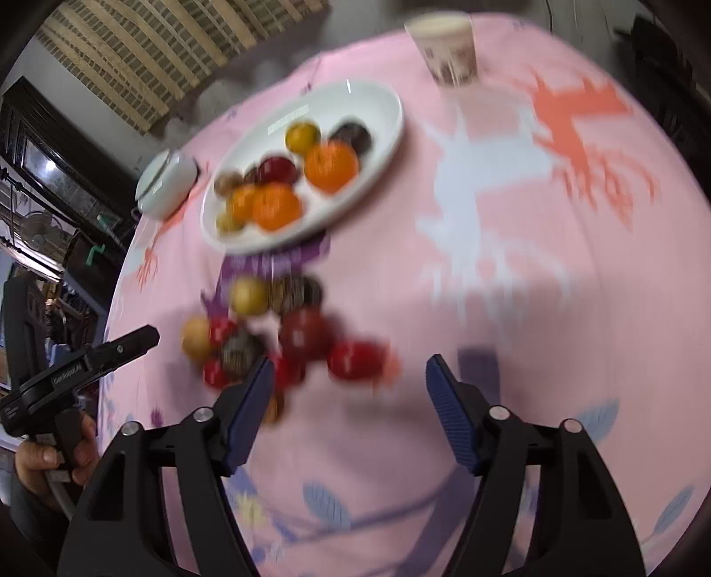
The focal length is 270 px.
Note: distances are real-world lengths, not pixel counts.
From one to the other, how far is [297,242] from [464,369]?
0.171m

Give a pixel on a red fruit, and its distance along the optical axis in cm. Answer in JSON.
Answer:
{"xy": [355, 359], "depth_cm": 15.4}

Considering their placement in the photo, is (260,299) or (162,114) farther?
(162,114)

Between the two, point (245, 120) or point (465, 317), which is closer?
point (465, 317)

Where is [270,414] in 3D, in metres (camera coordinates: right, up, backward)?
(-0.058, -0.087, -0.171)

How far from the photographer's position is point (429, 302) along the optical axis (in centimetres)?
16.9

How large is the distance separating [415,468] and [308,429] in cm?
7.8

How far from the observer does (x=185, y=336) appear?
21.9 cm

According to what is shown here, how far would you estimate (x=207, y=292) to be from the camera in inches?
10.50

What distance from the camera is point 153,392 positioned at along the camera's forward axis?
0.264 m

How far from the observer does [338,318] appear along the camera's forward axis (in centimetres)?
19.3

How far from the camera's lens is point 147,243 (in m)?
0.422

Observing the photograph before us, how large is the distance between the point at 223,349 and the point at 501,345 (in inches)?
7.67

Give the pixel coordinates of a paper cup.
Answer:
[449, 51]

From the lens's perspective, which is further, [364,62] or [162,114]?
[162,114]

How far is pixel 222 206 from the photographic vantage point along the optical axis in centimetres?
29.8

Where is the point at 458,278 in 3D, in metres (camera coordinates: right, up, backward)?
(0.068, 0.008, -0.165)

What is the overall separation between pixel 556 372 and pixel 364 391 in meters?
0.120

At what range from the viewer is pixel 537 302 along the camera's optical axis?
136mm
